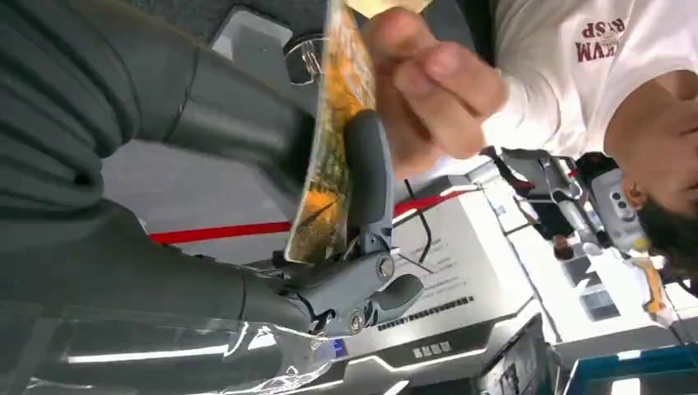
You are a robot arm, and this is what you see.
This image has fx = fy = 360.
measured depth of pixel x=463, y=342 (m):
5.12
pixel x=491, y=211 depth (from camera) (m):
5.21
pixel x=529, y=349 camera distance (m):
2.96
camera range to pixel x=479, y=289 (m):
5.07
